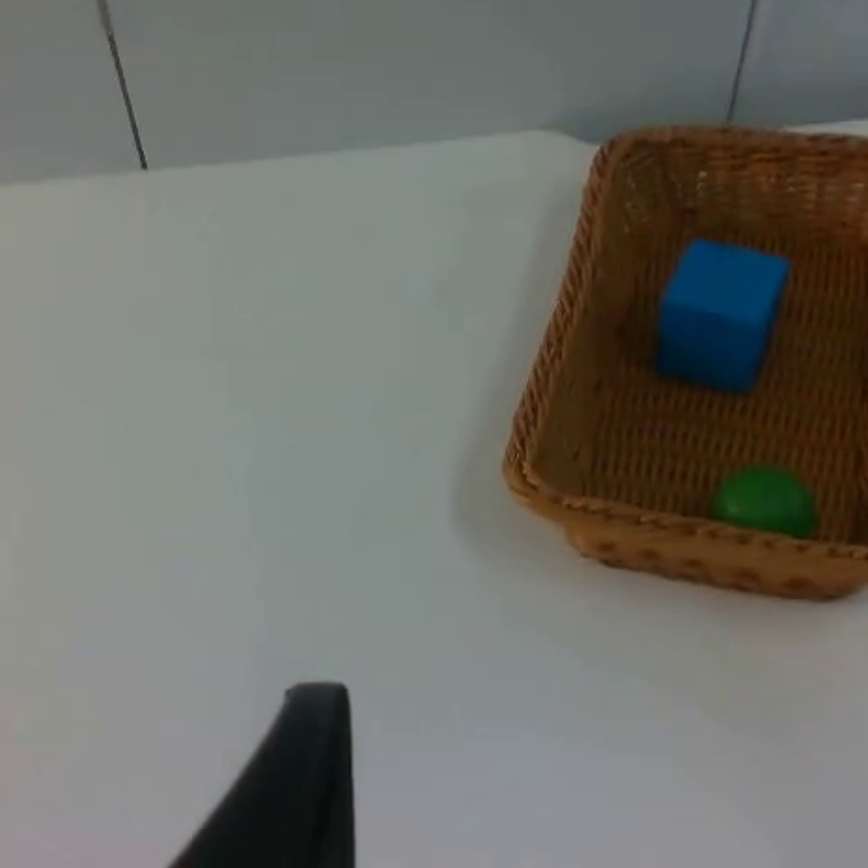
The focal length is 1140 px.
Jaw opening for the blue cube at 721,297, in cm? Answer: Roughly 5.2 cm.
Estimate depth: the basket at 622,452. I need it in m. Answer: The basket at 622,452 sits about 0.583 m away.
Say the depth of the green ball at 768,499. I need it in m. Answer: Its depth is about 0.507 m.
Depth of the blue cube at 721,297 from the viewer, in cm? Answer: It's roughly 56.8 cm from the lens.
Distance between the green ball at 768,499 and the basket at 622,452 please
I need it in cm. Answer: The distance is about 9.1 cm.
